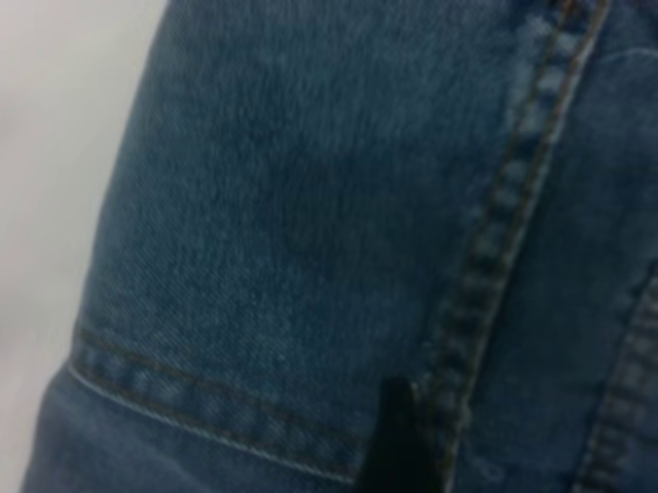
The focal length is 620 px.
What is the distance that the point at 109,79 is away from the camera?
19.7cm

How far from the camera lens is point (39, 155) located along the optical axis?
197mm

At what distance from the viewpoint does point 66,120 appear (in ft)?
0.65

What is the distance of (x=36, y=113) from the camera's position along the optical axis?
0.20 meters

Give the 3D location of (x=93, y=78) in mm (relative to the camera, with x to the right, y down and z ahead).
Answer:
(-72, -55, 197)

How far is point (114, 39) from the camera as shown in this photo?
0.650 ft

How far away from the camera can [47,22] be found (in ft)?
0.65

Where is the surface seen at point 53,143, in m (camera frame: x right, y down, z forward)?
(-0.084, -0.034, 0.197)

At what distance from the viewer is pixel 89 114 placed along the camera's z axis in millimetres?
197

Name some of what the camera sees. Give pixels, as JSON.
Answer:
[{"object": "denim", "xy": [309, 227]}]

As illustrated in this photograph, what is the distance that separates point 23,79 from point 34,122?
0.01m

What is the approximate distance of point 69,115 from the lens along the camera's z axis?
197mm
